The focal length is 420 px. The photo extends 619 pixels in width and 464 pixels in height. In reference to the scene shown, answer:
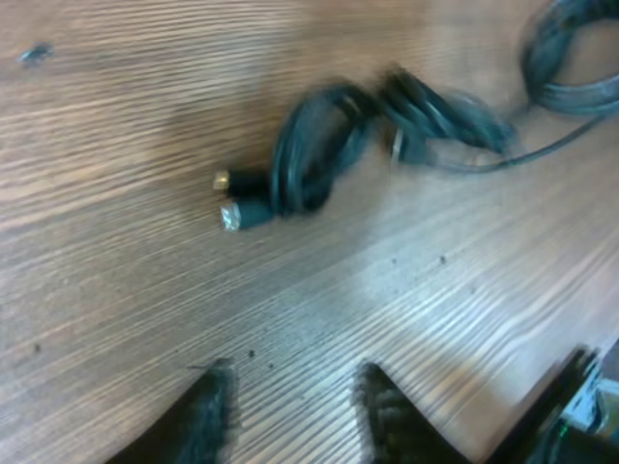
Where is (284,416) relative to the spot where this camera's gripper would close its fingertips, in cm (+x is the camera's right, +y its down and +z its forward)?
(-1.3, 7.8, 15.6)

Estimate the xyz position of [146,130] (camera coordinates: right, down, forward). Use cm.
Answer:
(-7.3, -4.6, 18.7)

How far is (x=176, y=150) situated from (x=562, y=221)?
429 millimetres

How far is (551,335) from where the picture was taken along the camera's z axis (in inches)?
18.56

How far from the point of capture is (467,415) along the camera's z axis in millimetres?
381

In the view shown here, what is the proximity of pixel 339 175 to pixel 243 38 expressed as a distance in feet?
0.311

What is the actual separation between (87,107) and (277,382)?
17.5 cm

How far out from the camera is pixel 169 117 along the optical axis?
19.2 cm

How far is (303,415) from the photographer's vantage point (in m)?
0.261

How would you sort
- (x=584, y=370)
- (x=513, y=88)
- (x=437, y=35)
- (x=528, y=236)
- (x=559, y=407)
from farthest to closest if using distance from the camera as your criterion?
1. (x=584, y=370)
2. (x=559, y=407)
3. (x=528, y=236)
4. (x=513, y=88)
5. (x=437, y=35)

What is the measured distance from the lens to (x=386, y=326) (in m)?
0.299

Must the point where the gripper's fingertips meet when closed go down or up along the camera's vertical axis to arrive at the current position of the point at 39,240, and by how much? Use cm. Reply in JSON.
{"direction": "up", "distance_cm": 3.1}

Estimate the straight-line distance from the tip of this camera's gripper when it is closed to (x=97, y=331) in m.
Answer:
0.127

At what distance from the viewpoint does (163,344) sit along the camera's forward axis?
0.662 ft

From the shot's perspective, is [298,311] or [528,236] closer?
[298,311]

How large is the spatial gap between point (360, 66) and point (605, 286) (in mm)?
502

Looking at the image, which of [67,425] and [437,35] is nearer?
[67,425]

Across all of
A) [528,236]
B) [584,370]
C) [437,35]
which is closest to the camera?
[437,35]

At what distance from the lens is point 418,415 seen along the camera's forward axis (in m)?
0.069

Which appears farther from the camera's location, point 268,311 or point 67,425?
point 268,311

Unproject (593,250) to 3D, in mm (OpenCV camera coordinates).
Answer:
(352, 23, 520)

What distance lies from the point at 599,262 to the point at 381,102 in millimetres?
438

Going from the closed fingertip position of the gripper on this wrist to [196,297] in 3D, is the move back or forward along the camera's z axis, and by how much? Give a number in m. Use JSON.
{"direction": "forward", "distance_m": 0.114}

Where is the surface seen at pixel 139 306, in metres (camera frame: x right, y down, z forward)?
(-0.079, 0.035, 0.193)

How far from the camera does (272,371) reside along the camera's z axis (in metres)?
0.243

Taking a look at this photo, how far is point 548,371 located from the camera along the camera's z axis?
0.480 meters
